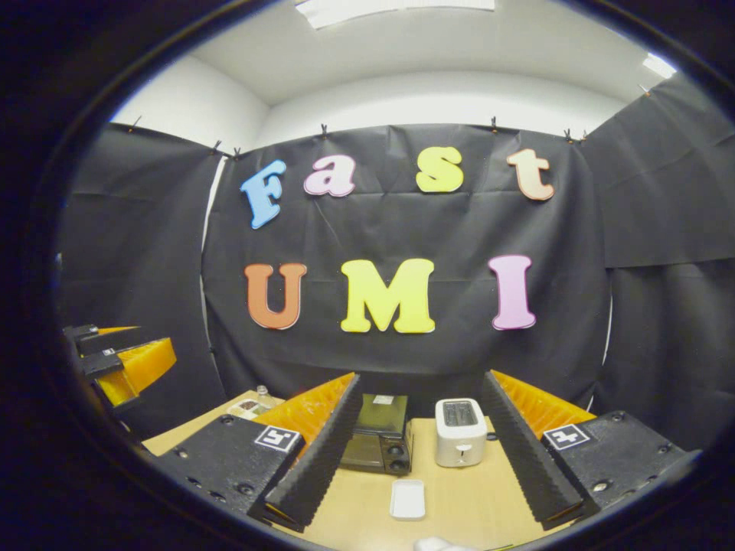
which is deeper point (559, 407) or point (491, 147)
point (491, 147)
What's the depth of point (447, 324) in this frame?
32.1in
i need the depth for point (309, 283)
38.1in
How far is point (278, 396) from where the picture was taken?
36.5in
